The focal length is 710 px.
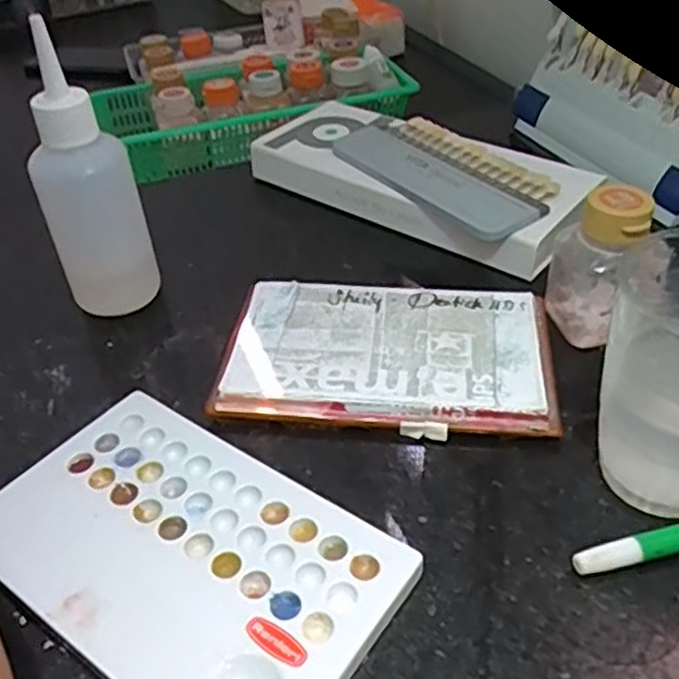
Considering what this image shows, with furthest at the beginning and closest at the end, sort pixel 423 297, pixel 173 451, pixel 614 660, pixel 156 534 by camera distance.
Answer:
pixel 423 297 → pixel 173 451 → pixel 156 534 → pixel 614 660

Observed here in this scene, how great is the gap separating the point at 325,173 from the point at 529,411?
8.83 inches

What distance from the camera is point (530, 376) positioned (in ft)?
1.024

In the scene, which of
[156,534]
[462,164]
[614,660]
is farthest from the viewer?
[462,164]

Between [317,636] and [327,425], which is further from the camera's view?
[327,425]

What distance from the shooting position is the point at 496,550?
0.859ft

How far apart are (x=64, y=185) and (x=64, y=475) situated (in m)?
0.133

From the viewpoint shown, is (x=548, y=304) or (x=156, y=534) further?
(x=548, y=304)

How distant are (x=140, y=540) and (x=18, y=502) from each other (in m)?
0.058

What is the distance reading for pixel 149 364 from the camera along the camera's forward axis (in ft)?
1.157

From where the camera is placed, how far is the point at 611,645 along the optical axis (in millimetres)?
233

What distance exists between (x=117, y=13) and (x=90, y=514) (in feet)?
3.188

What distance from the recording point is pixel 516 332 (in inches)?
13.19

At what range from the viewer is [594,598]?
0.246 meters

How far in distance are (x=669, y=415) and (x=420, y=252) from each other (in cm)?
19.4

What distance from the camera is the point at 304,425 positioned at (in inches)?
12.27

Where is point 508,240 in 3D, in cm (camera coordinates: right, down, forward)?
(9.1, -5.3, 38.1)

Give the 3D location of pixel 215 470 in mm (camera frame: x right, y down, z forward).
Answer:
(-50, 53, 285)

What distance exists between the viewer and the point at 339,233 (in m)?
0.436

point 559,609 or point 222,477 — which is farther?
point 222,477

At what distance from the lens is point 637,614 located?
0.241m

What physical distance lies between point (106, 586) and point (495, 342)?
0.639ft

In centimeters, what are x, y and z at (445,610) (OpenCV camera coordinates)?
(3.7, 9.4, 24.6)
